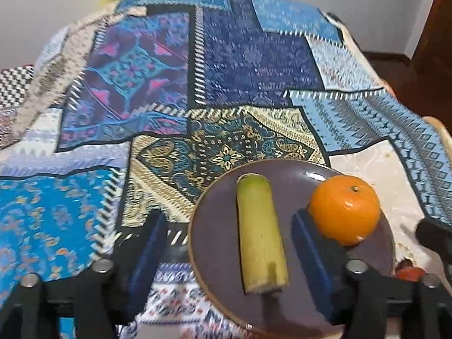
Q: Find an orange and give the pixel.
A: (344, 210)
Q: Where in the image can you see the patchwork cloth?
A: (153, 93)
